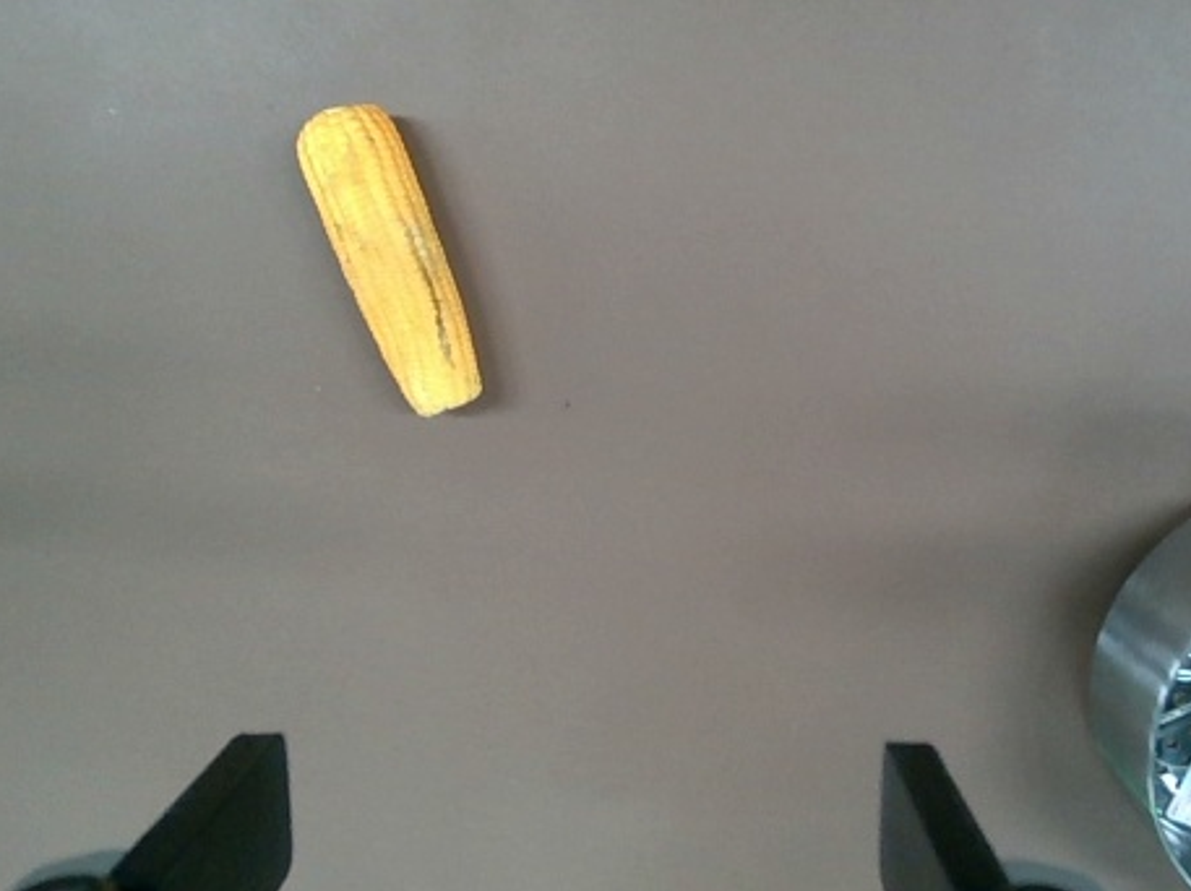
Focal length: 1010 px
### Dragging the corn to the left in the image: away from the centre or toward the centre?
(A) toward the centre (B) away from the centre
B

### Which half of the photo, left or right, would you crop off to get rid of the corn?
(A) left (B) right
A

